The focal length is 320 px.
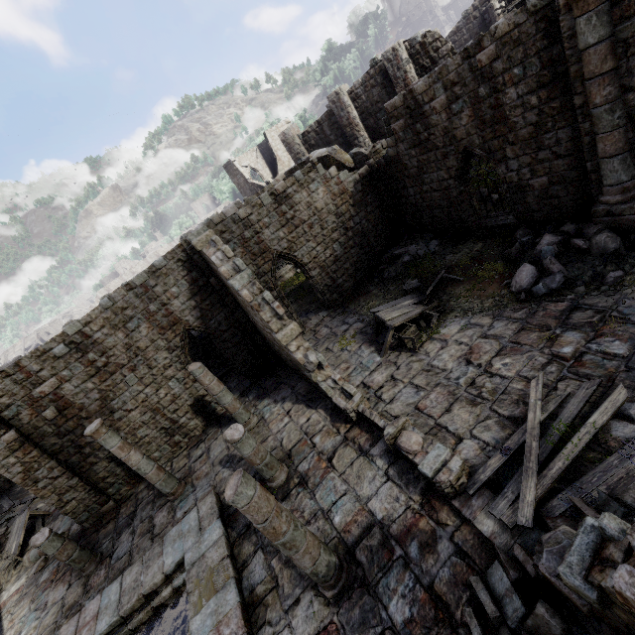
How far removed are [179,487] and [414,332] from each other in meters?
10.1

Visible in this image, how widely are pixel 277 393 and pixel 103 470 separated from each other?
25.7 ft

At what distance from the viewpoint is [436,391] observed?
8867 mm

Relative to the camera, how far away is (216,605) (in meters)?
7.01

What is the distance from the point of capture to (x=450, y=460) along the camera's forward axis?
20.7ft

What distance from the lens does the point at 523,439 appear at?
6.48 meters

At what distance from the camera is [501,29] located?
862cm

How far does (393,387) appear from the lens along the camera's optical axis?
9922 millimetres

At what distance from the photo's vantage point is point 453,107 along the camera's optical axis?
11.0 m

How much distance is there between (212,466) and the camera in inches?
466

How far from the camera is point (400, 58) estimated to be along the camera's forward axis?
19.2 metres

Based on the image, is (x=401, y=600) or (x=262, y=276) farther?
(x=262, y=276)

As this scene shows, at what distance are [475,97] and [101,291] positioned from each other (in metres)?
60.5

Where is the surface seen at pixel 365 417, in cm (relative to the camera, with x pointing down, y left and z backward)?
(285, -137, -906)

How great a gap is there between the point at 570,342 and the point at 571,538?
521cm

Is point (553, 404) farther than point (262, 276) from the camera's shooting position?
No

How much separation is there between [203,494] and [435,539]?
26.2ft

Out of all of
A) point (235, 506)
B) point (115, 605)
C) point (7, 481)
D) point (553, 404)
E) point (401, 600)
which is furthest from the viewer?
point (7, 481)

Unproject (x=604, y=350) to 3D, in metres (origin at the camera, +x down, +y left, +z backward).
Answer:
(0.75, -6.47, -7.15)

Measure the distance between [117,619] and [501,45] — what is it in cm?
1874

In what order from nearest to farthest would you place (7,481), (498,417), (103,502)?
(498,417)
(103,502)
(7,481)

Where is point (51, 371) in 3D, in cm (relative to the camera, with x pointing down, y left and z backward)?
(202, 994, -1185)
